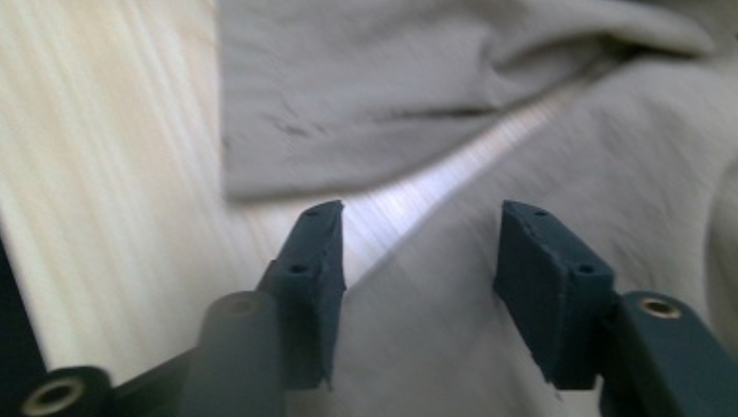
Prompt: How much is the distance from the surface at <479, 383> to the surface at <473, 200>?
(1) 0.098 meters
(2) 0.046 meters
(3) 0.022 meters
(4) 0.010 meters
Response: 2

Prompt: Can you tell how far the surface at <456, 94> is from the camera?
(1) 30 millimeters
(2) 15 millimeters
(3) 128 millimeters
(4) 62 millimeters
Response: 3

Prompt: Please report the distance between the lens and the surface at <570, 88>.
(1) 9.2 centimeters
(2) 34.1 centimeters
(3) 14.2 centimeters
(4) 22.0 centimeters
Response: 3

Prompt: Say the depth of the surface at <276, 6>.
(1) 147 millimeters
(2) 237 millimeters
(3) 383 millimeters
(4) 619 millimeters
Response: 1

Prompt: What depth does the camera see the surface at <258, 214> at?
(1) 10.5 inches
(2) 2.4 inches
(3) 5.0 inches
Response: 3

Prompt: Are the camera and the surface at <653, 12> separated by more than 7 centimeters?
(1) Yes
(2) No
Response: 1

